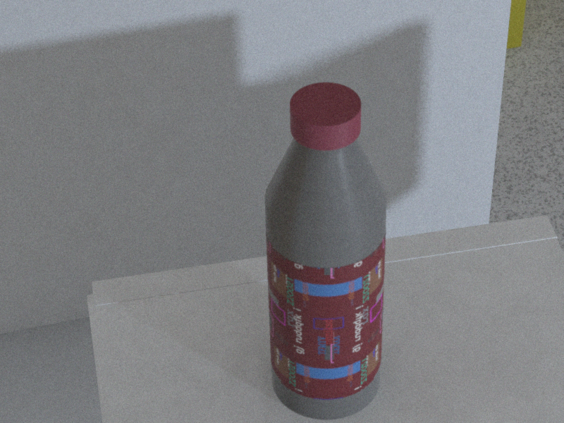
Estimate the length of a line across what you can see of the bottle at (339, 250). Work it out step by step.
Physical span ≈ 5.3 cm
Endpoints: (266, 253), (385, 249)
Span in pixels = √((385 - 266)² + (253 - 249)²) = 119 px
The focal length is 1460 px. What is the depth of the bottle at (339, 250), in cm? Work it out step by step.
Distance from the camera = focal length · physical span / span in pixels = 1460 · 5.3 / 119 = 65.0 cm
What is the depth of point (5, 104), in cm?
100.0
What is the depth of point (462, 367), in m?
0.729
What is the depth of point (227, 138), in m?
1.070
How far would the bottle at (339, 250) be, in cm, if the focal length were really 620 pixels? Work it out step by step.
Distance from the camera = focal length · physical span / span in pixels = 620 · 5.3 / 119 = 27.6 cm
